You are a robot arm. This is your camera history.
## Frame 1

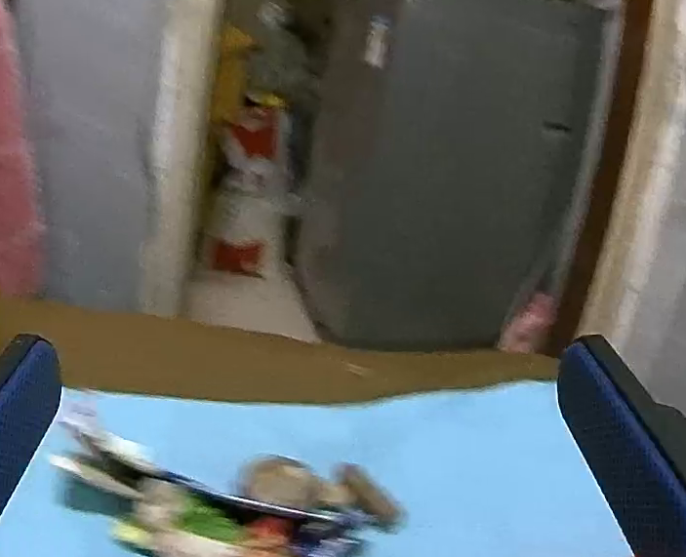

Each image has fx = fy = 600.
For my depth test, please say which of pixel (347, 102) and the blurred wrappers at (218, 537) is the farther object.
pixel (347, 102)

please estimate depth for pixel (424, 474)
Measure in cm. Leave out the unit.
30.3

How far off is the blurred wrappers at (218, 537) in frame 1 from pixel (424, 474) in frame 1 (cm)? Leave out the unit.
12.5

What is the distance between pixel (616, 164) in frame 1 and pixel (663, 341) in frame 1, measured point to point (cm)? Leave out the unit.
33.3

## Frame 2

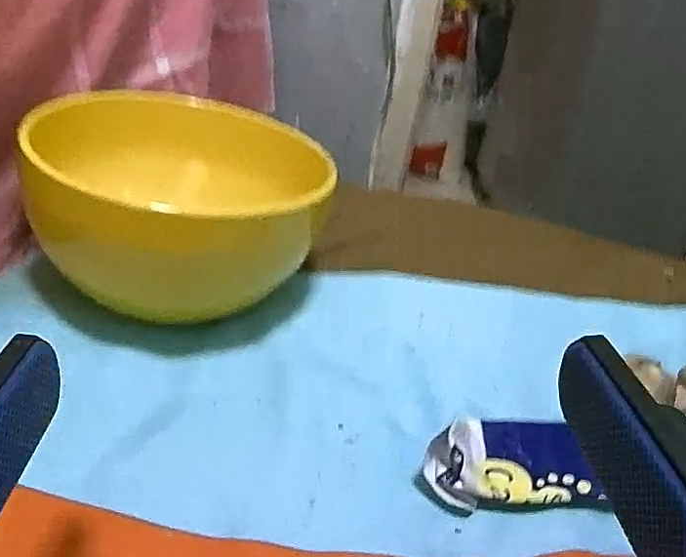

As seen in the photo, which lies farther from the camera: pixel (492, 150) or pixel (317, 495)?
pixel (492, 150)

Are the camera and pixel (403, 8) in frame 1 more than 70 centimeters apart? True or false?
true

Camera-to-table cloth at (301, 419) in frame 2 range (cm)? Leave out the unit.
21.7

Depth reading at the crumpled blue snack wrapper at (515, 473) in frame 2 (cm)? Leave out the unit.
19.4

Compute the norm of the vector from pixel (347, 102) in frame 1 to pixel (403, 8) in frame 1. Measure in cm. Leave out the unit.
31.3

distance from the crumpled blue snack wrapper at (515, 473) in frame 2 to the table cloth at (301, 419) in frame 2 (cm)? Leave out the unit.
7.9

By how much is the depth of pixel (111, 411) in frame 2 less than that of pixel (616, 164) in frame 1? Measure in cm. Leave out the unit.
71.8

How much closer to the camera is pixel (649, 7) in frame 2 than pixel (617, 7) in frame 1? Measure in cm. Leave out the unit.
16.1

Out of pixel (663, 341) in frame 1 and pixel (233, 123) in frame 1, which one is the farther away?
pixel (233, 123) in frame 1

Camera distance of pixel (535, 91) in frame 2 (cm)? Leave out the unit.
123.9

